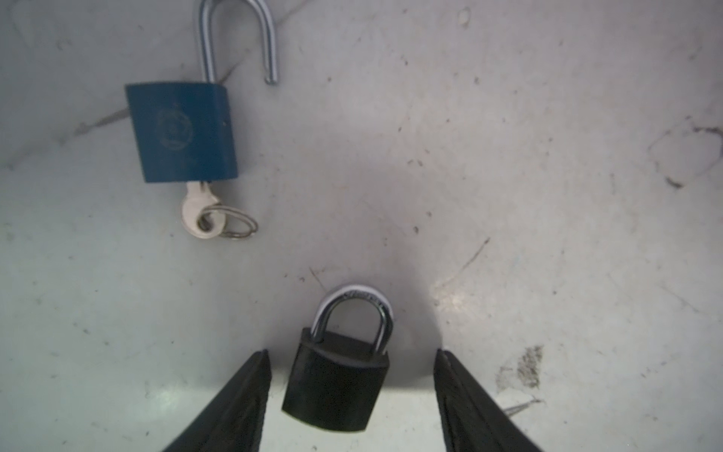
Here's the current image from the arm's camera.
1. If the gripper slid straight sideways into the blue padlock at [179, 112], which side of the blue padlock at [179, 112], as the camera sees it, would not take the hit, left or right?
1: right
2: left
2
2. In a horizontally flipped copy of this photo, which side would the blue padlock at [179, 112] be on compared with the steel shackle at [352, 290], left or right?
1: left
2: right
2
